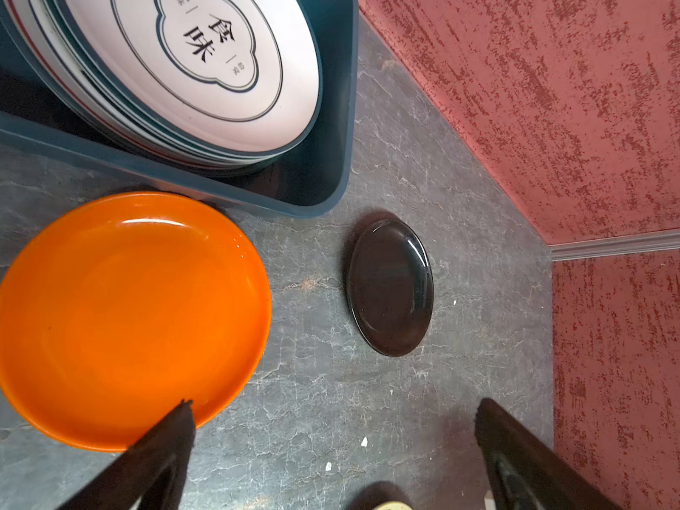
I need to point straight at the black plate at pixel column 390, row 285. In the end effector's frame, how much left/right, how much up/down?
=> Right: 7.0 centimetres / down: 10.0 centimetres.
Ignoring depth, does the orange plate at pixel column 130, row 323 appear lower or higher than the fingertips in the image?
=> Higher.
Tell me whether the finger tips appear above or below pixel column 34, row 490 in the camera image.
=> Above.
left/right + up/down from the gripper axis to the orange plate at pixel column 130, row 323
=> Left: 13.0 centimetres / down: 3.2 centimetres.
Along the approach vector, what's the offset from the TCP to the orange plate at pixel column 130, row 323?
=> 8.6 centimetres.
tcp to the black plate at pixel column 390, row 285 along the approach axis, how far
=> 23.1 centimetres.
